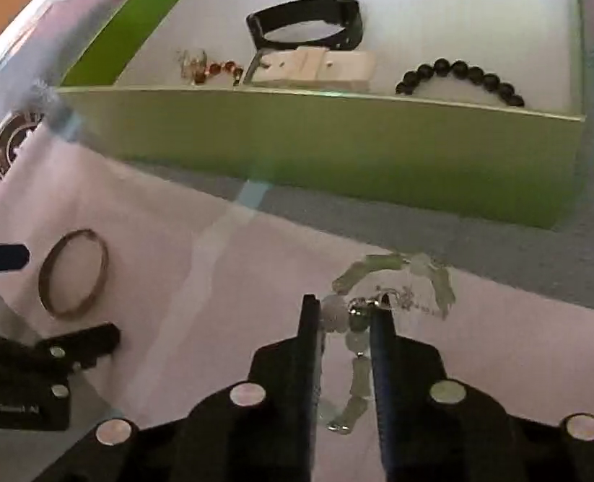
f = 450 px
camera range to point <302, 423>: 8 centimetres
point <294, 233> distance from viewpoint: 21 centimetres
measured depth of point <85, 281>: 25 centimetres
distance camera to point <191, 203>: 25 centimetres
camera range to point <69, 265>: 26 centimetres
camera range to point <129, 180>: 27 centimetres
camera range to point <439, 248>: 18 centimetres
